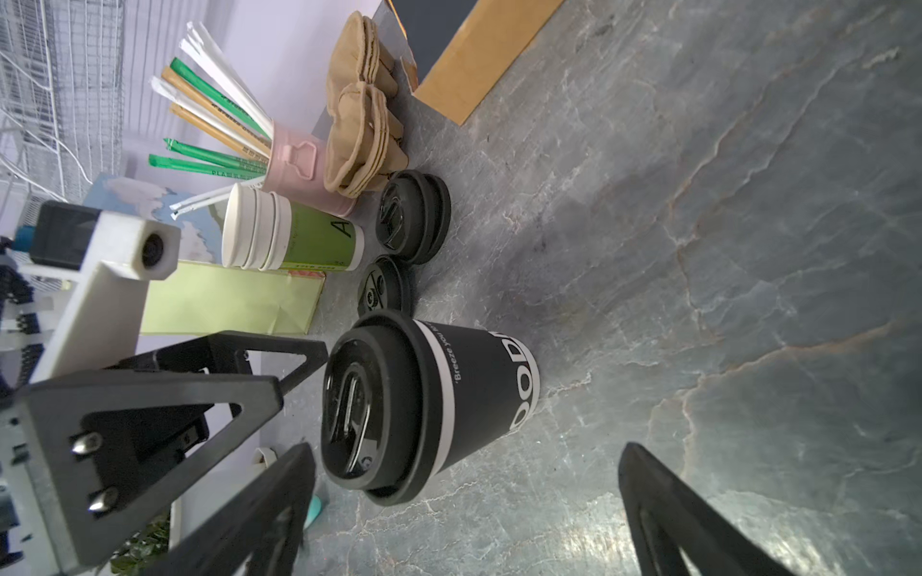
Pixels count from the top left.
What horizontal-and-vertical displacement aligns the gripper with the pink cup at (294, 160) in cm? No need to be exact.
21 cm left, then 3 cm up.
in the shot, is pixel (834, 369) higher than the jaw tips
Yes.
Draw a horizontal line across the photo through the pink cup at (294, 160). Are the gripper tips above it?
No.
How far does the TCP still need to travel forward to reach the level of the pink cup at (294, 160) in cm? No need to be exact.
36 cm.
